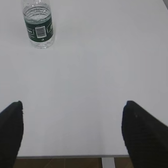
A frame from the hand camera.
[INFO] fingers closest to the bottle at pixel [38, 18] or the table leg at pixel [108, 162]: the table leg
